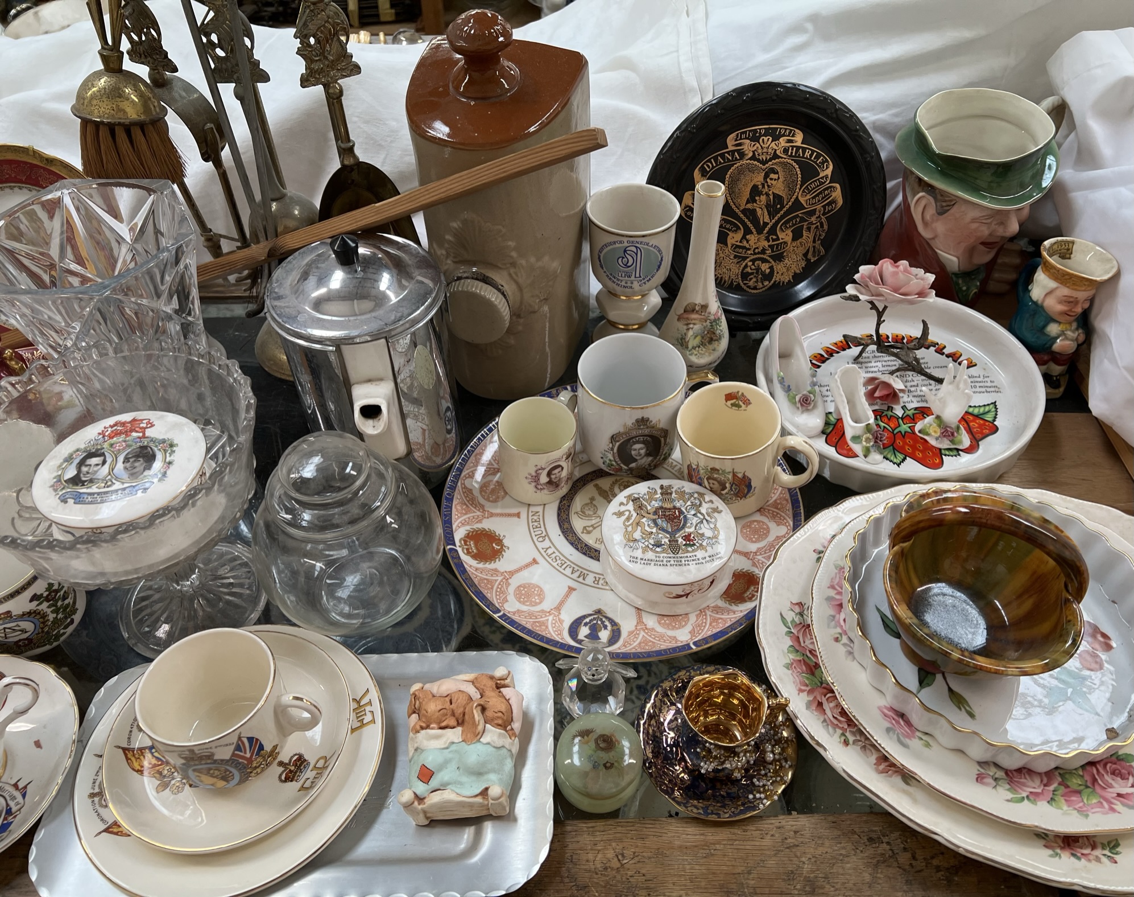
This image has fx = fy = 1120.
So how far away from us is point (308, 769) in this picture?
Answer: 65.7 centimeters
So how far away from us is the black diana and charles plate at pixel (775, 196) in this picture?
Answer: 91.5 centimeters
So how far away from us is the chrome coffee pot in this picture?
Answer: 71.0 centimeters
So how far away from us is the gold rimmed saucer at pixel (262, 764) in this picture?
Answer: 64.5 centimeters
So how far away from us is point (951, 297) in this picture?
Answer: 95.1 centimeters
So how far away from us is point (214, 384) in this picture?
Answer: 72.9 centimeters
